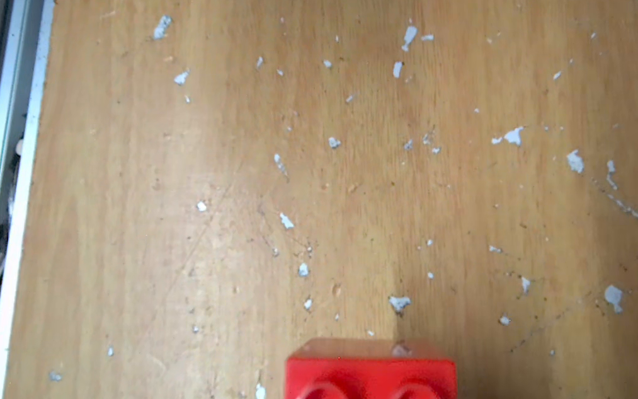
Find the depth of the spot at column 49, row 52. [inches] About 7.9 inches.
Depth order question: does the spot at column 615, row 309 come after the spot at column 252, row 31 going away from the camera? No.
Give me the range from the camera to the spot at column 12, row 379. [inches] About 6.8 inches.
